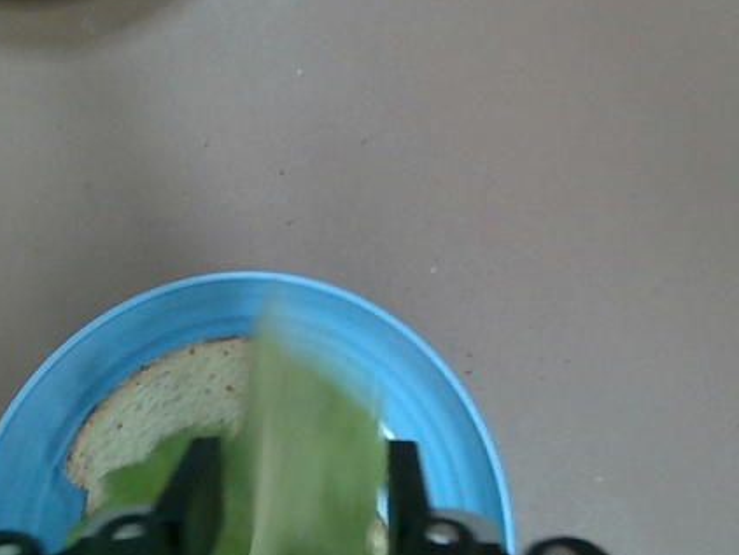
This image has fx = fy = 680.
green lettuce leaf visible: YES
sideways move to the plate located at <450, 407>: Right by 50 mm
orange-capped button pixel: Can't see any orange-capped button
